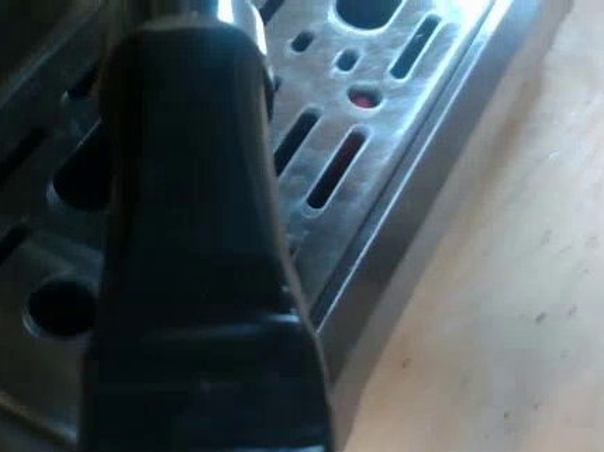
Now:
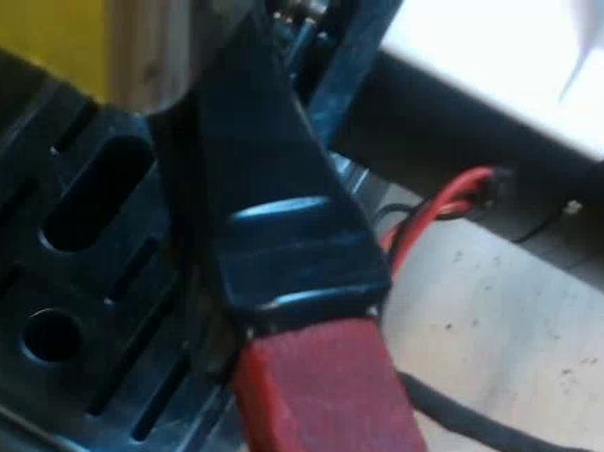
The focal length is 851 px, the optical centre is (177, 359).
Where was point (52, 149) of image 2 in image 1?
[66, 95]
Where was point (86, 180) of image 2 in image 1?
[106, 129]
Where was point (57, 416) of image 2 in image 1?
[68, 404]
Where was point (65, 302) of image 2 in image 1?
[80, 266]
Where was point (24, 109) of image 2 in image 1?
[33, 50]
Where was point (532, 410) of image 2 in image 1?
out of view
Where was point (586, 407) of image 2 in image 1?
out of view
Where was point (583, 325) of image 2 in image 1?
out of view
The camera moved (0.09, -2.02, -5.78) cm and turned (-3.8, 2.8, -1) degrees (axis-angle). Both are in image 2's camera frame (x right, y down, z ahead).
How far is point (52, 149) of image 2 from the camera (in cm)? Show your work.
In image 1: (66, 95)
Lens distortion: small
Without the rotation = (66, 95) rotated by (3.8, -2.8, 1) degrees = (26, 27)
Disparity in y = 27 - 149 = -122 px
Pixels from centre = 27 - 359 = -332 px
Depth = (focal length * move down - pixels from centre * move ahead) / disparity = (851 * (-2.02) - (-332) * (-5.78)) / (-122) = (-1719.02 - 1918.96) / (-122) = -3637.98 / (-122) = 29.8 cm
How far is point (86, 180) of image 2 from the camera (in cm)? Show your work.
In image 1: (106, 129)
Lens distortion: small
Without the rotation = (106, 129) rotated by (3.8, -2.8, 1) degrees = (67, 64)
Disparity in y = 64 - 180 = -116 px
Pixels from centre = 64 - 359 = -295 px
Depth = (focal length * move down - pixels from centre * move ahead) / disparity = (851 * (-2.02) - (-295) * (-5.78)) / (-116) = (-1719.02 - 1705.1) / (-116) = -3424.12 / (-116) = 29.5 cm
